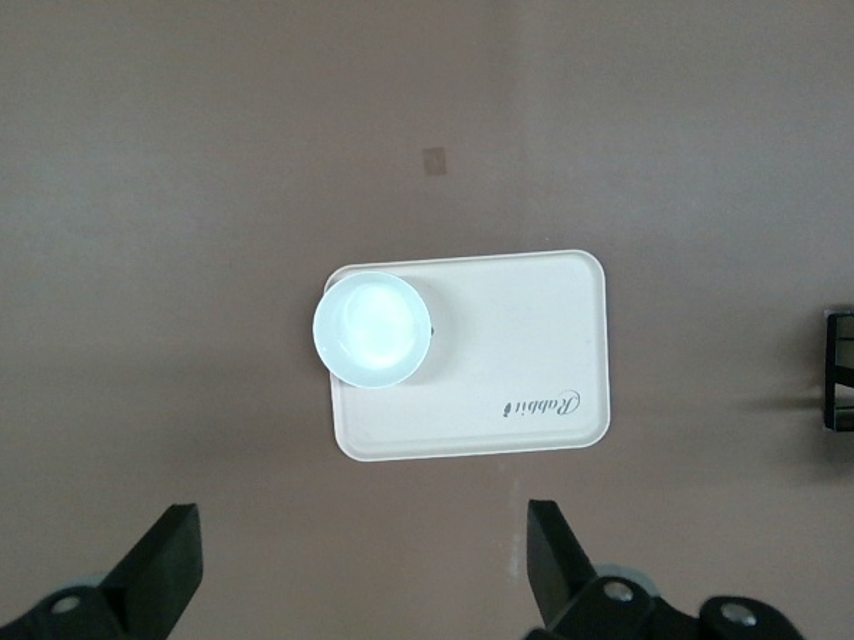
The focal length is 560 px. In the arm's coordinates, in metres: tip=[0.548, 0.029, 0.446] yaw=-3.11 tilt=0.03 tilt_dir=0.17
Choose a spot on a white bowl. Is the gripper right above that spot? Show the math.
White bowl: at (373, 322)
Spot straight below the gripper: (404, 324)
Offset right in the image ≈ -0.034 m
Offset up in the image ≈ 0.003 m
Image right, in the arm's axes = (cos(yaw), sin(yaw)) = (cos(-3.11), sin(-3.11)) = (-1.000, -0.032)
Image up, in the arm's axes = (-sin(yaw), cos(yaw)) = (0.032, -1.000)
Move = offset right · image right + offset up · image up = -0.034 · (-1.000, -0.032) + 0.003 · (0.032, -1.000) = (0.034, -0.002) m
New position = tip + move = (0.548, 0.029) + (0.034, -0.002) = (0.582, 0.027) m
Distance to move = √(0.034² + (-0.002)²) = 0.034 m
Lined up (within 0.02 m)? 0.034 ≥ 0.02, so no
